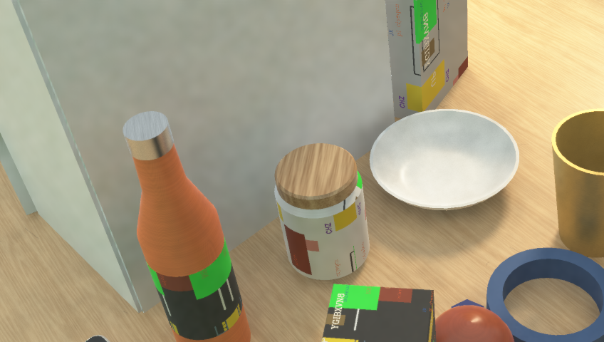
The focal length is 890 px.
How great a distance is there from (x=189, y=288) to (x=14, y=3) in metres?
0.231

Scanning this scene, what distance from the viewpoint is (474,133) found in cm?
85.8

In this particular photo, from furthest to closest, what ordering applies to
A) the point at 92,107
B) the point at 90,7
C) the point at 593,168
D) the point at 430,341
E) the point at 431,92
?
the point at 431,92
the point at 593,168
the point at 92,107
the point at 90,7
the point at 430,341

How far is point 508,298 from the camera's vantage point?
726mm

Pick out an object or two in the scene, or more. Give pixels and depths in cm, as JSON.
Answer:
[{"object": "bottle", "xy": [183, 240], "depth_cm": 61.7}, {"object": "jar", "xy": [322, 211], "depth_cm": 70.8}, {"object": "bowl", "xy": [444, 159], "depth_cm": 85.2}]

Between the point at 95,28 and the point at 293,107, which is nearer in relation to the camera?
the point at 95,28

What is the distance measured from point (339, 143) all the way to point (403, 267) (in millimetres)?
144

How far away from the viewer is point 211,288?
0.654 m

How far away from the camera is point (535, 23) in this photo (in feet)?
3.289

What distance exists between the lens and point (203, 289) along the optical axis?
0.650 meters

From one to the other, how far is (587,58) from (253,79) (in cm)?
40.8

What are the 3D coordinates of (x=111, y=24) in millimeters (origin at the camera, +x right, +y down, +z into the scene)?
(-131, -101, 611)

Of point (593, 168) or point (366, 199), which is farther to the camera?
point (366, 199)

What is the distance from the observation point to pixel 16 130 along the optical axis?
2.458ft

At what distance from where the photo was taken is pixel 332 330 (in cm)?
53.1

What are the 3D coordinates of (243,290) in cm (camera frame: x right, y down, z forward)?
(-5.1, 10.3, 77.0)

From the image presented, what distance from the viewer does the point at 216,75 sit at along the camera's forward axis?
0.698 metres

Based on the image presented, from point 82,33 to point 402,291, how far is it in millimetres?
273
